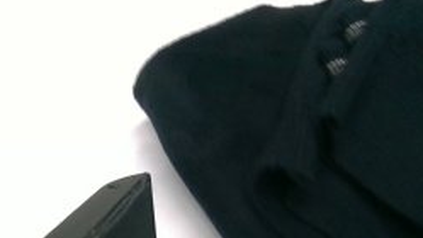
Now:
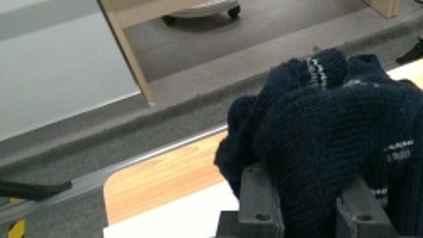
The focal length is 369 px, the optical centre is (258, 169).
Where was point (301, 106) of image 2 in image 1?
moved
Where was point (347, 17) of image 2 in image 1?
out of view
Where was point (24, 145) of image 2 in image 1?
out of view
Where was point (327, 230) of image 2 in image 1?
moved
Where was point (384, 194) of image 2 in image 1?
moved
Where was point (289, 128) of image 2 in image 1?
moved
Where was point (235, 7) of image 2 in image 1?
out of view
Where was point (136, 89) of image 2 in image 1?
out of view
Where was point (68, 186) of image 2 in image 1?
out of view
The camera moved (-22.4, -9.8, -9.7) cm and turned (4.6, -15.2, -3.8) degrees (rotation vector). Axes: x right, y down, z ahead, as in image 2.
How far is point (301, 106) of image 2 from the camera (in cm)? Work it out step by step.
In image 1: it moved, so can't triangulate
Depth by eye ≈ 9.6 cm
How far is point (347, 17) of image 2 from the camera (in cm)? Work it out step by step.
In image 1: out of view, so can't triangulate
Depth by eye ≈ 170.9 cm
